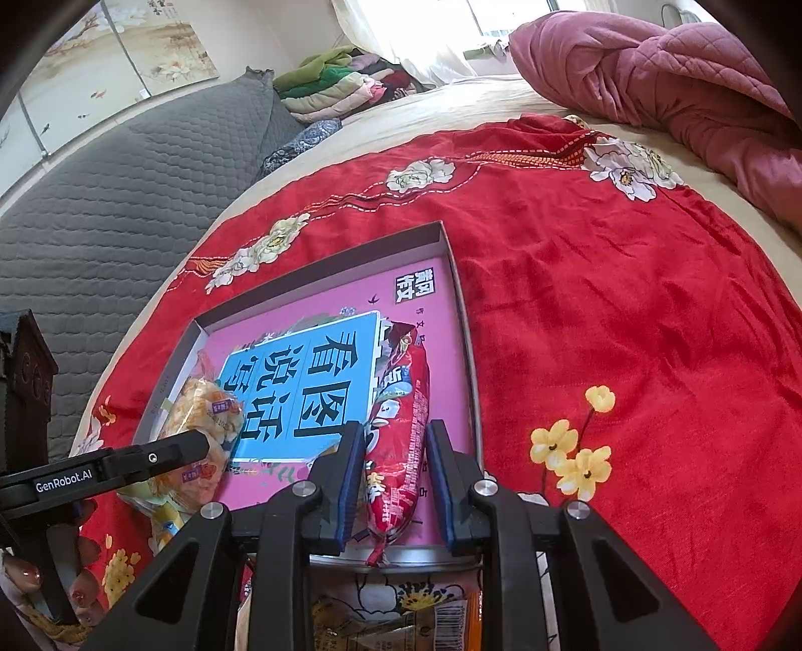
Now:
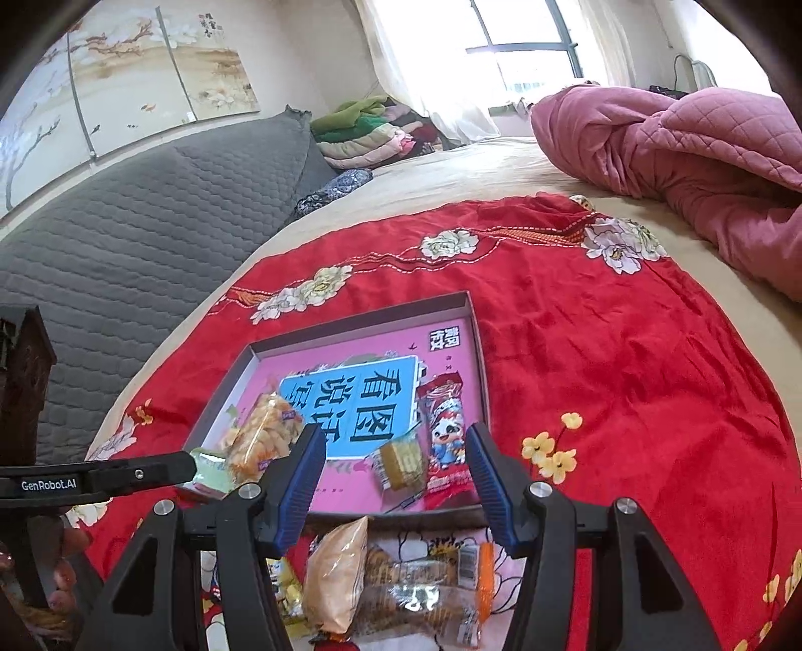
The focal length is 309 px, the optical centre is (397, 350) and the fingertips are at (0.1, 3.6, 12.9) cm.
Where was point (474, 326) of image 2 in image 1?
[453, 266]
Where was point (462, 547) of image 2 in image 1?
[443, 599]
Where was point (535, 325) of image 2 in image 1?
[536, 260]
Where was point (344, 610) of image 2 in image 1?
out of view
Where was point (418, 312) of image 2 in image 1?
[380, 254]
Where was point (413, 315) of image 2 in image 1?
[375, 259]
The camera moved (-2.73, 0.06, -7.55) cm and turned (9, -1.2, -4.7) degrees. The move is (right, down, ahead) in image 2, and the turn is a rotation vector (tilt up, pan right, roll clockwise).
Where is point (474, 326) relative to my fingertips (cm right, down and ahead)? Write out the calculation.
In image 1: (453, 266)
Lens distortion: too large to triangulate
Depth ≈ 26.8 cm
Right of the camera ≈ 6.9 cm
Down from the camera ≈ -2.1 cm
Offset = (right, down, depth) − fingertips = (6.9, -2.1, 26.8) − (0.1, 3.6, 12.9) = (6.8, -5.7, 13.9) cm
Between the fingers? no
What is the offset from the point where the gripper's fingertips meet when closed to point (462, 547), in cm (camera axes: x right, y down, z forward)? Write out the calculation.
In image 1: (443, 599)
Lens distortion: too large to triangulate
Depth ≈ 15.3 cm
Right of the camera ≈ 3.8 cm
Down from the camera ≈ 11.7 cm
Offset = (right, down, depth) − fingertips = (3.8, 11.7, 15.3) − (0.1, 3.6, 12.9) = (3.7, 8.1, 2.4) cm
Between the fingers? no
